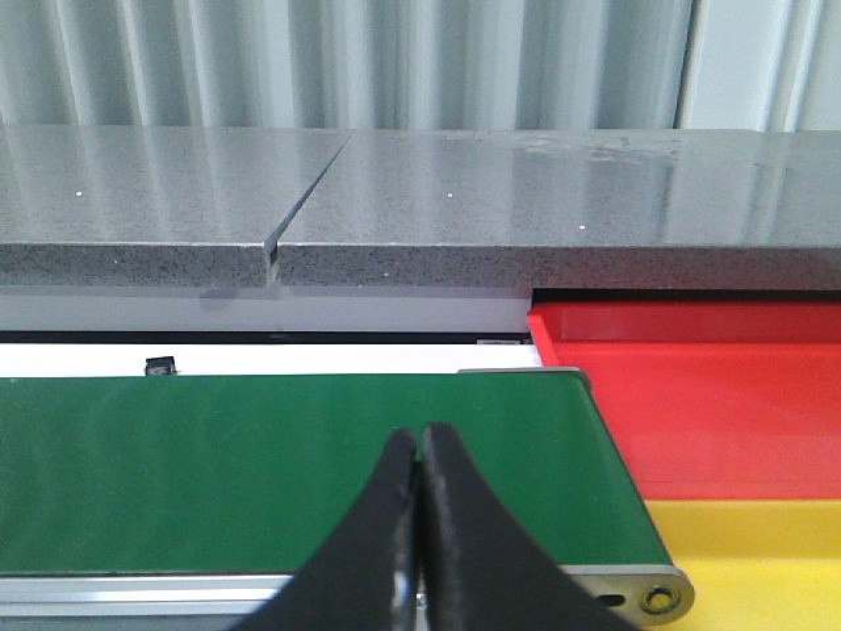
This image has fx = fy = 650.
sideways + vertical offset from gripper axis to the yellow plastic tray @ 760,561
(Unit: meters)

right: 0.173 meters / down: 0.174 meters

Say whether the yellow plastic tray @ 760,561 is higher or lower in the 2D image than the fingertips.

lower

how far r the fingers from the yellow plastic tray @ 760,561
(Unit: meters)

0.299 meters

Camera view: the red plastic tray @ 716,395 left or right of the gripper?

right

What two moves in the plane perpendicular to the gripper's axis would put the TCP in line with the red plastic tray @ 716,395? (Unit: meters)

right: 0.220 meters / down: 0.168 meters

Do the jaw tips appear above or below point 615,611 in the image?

above

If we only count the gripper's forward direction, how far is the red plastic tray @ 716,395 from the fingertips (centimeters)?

33.8 centimeters

